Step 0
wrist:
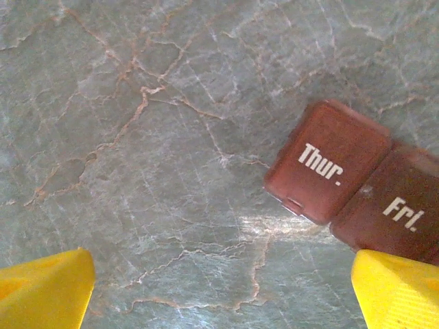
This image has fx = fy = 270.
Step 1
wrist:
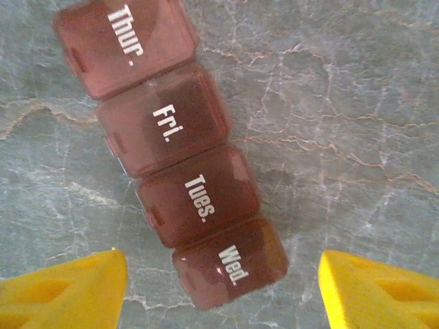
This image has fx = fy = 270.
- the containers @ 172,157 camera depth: 9.3 cm
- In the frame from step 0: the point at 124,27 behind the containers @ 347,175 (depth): 4.4 cm
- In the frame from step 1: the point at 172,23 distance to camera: 8.3 cm
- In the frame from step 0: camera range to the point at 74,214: 18.5 cm
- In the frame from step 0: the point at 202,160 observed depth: 13.4 cm
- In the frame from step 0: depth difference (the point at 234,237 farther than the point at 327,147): 5.0 cm
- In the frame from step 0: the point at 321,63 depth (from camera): 10.2 cm
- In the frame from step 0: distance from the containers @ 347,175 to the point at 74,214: 17.6 cm
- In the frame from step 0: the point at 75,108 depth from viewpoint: 15.9 cm
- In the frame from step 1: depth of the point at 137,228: 11.7 cm
